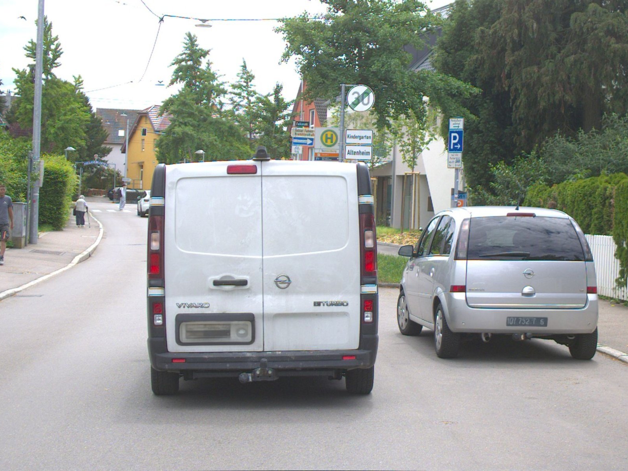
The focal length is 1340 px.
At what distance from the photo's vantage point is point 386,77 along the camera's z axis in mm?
29190

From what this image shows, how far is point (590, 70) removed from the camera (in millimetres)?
30855

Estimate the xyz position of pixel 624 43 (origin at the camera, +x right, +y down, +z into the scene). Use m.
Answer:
(6.88, -4.22, 29.84)

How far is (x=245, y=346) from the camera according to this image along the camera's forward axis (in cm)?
1010

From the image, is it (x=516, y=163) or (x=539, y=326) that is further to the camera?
(x=516, y=163)

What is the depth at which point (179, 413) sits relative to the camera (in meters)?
10.4

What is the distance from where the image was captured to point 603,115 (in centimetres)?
3320

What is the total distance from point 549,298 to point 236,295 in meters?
4.64

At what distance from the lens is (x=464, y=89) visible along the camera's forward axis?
29523 millimetres

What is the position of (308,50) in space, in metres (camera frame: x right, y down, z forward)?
(-0.12, -3.88, 28.36)

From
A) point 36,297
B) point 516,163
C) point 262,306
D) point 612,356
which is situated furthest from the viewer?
point 516,163

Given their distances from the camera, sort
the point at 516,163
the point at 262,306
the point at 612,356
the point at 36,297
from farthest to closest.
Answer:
the point at 516,163, the point at 36,297, the point at 612,356, the point at 262,306

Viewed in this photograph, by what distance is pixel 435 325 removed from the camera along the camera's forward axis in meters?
15.2

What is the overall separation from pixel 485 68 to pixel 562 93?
12.6ft

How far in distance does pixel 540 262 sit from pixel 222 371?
4.73 m

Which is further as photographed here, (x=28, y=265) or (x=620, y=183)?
(x=28, y=265)

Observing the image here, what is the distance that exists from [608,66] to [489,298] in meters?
20.8

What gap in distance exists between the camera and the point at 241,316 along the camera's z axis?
33.0 ft

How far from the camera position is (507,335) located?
13684 millimetres

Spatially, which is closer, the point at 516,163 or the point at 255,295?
the point at 255,295

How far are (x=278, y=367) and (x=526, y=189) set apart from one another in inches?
828

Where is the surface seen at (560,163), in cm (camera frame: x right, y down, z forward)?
(559, -163, 3048)

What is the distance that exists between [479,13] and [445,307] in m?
22.3
